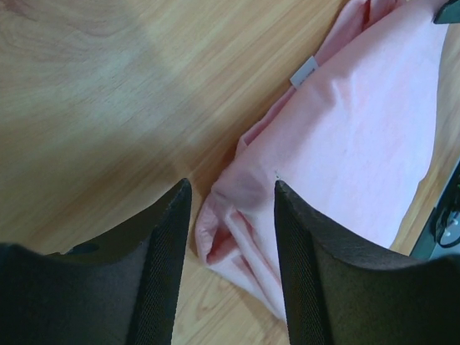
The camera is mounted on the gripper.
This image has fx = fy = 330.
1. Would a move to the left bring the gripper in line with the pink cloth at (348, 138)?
Nope.
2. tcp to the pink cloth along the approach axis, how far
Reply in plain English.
The gripper's remaining advance to be level with the pink cloth is 6.1 cm.
